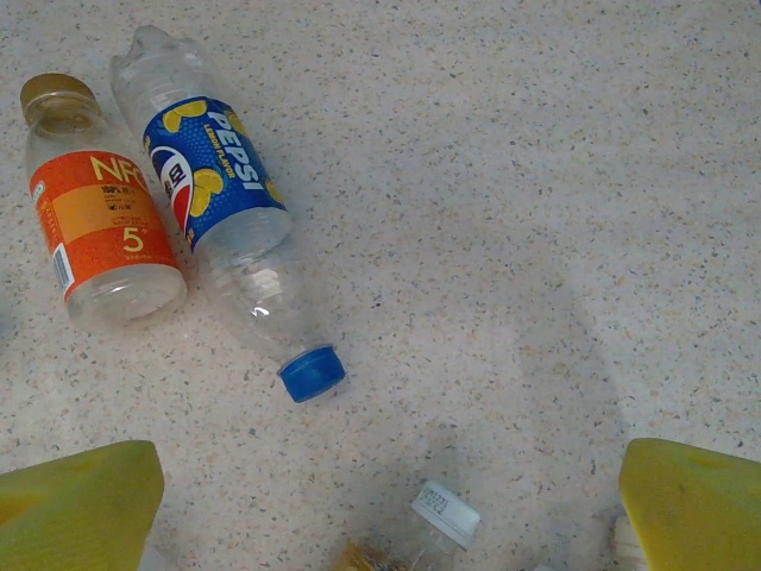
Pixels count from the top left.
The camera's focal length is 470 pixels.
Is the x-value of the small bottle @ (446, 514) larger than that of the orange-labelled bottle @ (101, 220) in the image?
yes
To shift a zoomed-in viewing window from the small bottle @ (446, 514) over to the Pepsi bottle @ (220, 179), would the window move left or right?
left
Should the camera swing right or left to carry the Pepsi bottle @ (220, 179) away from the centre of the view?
right
